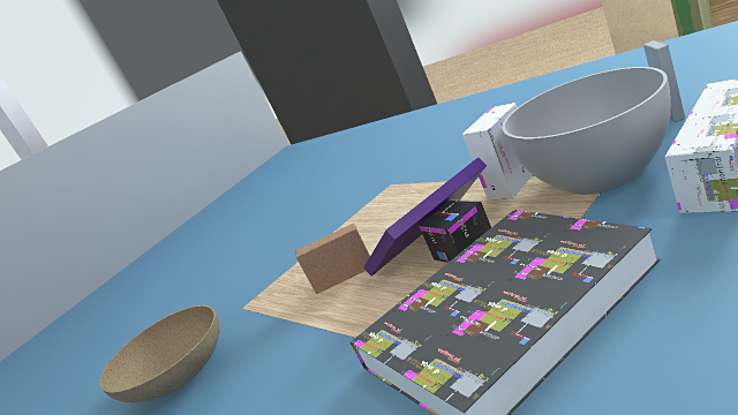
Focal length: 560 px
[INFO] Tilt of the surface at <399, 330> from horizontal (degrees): 0
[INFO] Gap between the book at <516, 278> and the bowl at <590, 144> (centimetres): 4.5
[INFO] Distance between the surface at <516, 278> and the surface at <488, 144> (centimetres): 19.7
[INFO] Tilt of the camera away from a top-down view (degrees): 70
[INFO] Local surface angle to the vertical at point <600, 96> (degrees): 10
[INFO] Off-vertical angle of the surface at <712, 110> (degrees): 90
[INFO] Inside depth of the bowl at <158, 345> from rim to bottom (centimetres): 3.7
